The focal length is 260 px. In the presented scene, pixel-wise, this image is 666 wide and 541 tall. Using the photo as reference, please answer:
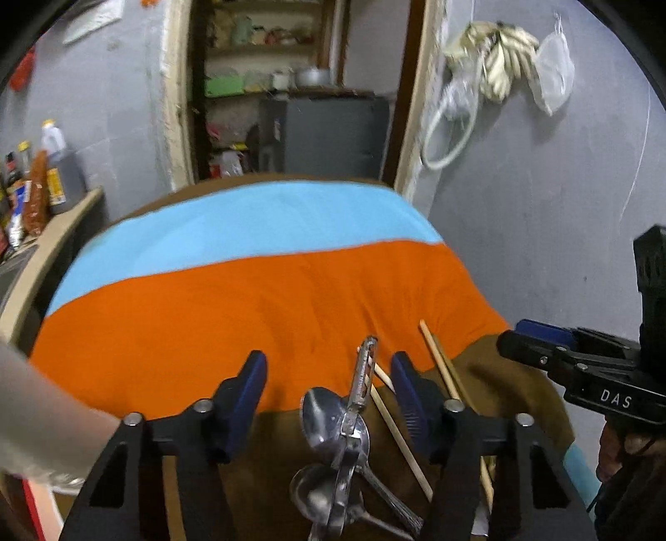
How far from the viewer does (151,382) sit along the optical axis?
146mm

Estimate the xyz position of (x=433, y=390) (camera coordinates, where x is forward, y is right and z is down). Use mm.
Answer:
(86, 39, 38)

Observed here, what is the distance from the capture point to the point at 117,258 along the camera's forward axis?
223 millimetres

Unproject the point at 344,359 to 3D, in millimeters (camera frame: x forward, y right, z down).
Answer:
(181, 11, 50)

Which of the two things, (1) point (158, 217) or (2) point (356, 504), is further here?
(1) point (158, 217)

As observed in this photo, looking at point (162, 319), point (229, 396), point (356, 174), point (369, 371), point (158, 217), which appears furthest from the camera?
point (356, 174)

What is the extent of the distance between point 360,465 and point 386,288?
0.16 meters

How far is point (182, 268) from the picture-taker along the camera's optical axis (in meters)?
0.22

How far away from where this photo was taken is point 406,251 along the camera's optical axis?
28.6 centimetres

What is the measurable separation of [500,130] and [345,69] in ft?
4.12

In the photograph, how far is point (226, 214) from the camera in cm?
28.9

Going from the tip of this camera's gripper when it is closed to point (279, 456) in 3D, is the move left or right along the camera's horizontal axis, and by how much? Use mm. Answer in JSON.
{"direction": "left", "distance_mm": 29}

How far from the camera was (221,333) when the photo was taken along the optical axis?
184 mm

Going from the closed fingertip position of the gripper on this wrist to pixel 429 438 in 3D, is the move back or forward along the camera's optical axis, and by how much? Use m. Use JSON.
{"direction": "back", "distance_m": 0.064}

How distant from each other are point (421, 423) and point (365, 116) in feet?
3.83

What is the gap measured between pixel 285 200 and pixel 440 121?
23.74 inches

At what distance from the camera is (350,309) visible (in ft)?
0.70

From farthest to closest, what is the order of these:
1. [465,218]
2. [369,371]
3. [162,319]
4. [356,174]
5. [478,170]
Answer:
[356,174]
[465,218]
[478,170]
[162,319]
[369,371]

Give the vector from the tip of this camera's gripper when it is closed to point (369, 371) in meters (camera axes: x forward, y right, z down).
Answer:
(0.029, 0.026, 0.018)

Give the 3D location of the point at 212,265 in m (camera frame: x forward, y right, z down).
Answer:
(0.231, -0.114, -0.024)

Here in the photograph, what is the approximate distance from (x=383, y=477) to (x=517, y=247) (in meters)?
0.70

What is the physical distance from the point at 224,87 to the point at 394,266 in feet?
5.42

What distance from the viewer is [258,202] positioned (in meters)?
0.31

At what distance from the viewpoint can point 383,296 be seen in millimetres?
233

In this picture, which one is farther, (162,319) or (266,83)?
(266,83)

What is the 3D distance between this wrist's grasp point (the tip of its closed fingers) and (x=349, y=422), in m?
0.04

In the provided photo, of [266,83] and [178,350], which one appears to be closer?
[178,350]
